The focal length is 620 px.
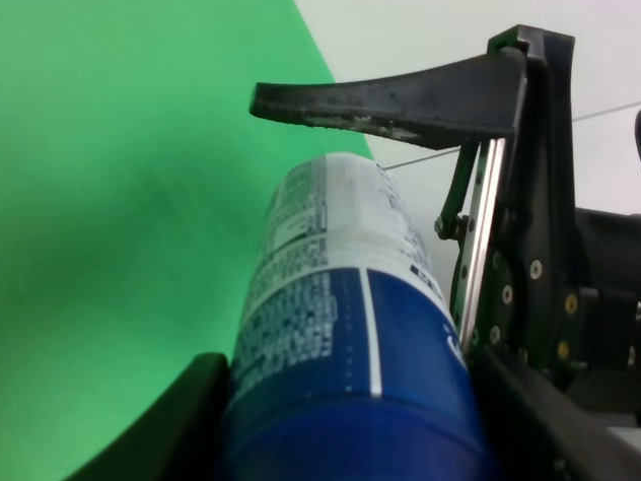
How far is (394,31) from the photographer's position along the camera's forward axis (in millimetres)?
613

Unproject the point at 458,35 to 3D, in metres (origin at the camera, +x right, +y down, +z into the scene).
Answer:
(0.132, -0.196, 0.593)

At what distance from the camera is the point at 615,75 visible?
1.877 feet

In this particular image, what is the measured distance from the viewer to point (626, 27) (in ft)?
1.773

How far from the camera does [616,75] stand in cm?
57.2

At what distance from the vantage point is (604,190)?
62.9cm

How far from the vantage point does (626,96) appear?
1.912ft

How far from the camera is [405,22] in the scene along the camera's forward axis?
603 mm

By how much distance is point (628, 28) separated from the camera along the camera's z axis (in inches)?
21.29

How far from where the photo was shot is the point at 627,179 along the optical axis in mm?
617
